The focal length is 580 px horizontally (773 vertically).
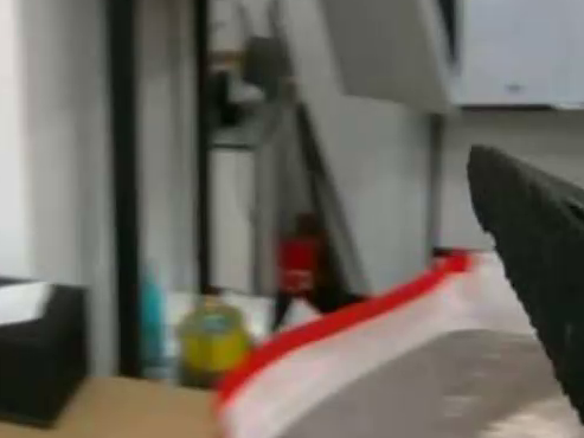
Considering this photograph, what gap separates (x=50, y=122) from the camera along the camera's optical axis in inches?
32.25

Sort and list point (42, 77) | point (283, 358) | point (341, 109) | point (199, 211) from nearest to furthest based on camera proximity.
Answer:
point (283, 358)
point (42, 77)
point (199, 211)
point (341, 109)

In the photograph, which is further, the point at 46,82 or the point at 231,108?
the point at 231,108

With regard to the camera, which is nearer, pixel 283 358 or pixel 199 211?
pixel 283 358

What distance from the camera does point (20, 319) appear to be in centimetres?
66.2

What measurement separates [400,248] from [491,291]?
2701 mm

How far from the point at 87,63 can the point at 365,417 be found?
78.7 cm

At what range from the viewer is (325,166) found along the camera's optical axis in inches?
113.45

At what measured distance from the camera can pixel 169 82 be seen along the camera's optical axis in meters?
1.266

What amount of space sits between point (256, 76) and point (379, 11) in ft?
2.928

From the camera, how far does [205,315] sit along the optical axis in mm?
1194

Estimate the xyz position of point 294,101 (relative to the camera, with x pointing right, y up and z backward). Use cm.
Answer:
(0.5, 42.8, -280.0)

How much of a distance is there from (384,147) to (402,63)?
3.977ft

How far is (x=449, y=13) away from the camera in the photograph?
162.2 centimetres

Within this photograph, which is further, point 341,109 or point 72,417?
point 341,109

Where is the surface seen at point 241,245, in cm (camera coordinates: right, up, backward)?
(-17.5, -6.6, -195.3)

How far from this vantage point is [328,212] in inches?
115.36

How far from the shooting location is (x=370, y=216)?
295.2 centimetres

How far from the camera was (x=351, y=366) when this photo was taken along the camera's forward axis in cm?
26.7

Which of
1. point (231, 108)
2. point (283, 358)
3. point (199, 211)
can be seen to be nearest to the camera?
point (283, 358)

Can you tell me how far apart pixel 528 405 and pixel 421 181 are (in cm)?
264.2

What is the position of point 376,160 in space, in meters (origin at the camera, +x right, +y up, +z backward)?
(0.393, 0.217, -2.888)

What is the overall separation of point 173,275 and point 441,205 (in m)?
1.787
